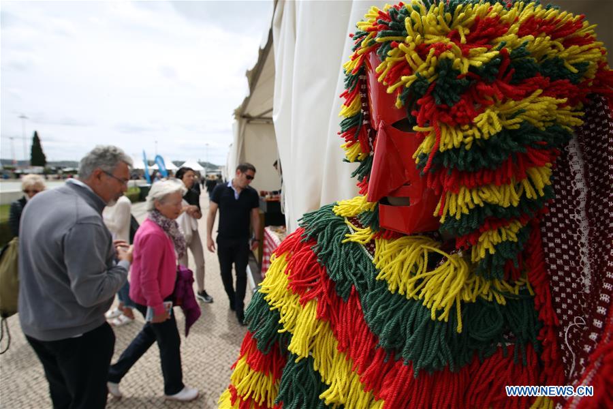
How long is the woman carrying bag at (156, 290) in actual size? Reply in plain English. The real-world length of the woman carrying bag at (156, 290) comes to approximately 158 cm.
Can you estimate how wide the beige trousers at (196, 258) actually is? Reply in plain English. The width of the beige trousers at (196, 258) is 30 cm.
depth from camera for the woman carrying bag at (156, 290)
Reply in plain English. The depth of the woman carrying bag at (156, 290) is 249 cm.
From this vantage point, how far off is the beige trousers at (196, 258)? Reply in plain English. From the lens, the beige trousers at (196, 258) is about 439 cm away.
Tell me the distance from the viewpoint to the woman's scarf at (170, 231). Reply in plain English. The woman's scarf at (170, 231) appears at a camera distance of 274 cm.
